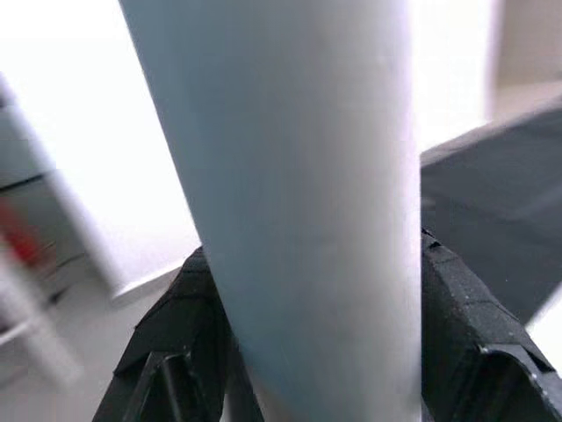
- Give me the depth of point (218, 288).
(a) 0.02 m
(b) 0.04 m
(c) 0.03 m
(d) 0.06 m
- d
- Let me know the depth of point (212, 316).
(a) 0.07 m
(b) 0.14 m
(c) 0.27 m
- a
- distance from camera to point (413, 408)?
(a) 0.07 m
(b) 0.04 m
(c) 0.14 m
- a
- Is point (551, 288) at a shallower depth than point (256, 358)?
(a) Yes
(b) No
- b
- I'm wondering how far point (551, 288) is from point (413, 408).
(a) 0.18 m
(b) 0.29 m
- b
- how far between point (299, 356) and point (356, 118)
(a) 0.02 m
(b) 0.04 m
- b
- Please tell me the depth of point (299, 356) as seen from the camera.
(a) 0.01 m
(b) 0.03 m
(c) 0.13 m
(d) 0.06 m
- d
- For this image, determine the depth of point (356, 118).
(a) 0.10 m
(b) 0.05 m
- b
